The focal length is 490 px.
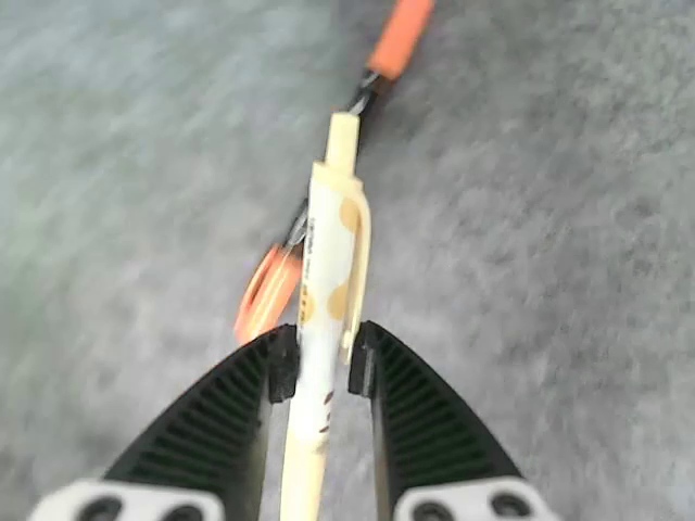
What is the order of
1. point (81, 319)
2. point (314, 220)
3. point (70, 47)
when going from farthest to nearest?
point (81, 319) > point (70, 47) > point (314, 220)

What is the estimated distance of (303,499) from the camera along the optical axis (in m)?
0.13

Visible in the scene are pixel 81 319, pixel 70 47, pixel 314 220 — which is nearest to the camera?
pixel 314 220

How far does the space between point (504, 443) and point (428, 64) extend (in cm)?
15.9

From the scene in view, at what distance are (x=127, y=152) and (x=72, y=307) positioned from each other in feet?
0.24

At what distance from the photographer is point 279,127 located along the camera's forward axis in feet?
0.56

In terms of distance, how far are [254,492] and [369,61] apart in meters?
0.13

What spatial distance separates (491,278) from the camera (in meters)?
0.19

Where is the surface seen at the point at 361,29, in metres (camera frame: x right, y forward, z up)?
(0.001, 0.158, 0.075)

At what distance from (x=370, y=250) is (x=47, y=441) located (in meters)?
0.18

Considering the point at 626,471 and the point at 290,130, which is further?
the point at 626,471

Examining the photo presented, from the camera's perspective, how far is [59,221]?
0.621 ft

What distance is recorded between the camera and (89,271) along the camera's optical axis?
0.645 ft

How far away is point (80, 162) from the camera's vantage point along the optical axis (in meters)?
0.18

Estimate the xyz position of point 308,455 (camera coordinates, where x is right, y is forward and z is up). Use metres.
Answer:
(-0.013, 0.132, -0.052)

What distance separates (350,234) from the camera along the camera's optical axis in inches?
5.00

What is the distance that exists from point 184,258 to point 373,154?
0.276 feet

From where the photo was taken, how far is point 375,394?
11.2cm

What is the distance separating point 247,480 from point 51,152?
155mm

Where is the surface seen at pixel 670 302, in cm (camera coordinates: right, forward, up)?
(11.9, 18.7, -1.5)

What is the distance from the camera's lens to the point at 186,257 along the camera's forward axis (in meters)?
0.19

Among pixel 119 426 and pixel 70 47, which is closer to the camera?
pixel 70 47

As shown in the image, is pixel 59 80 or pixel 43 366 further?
pixel 43 366
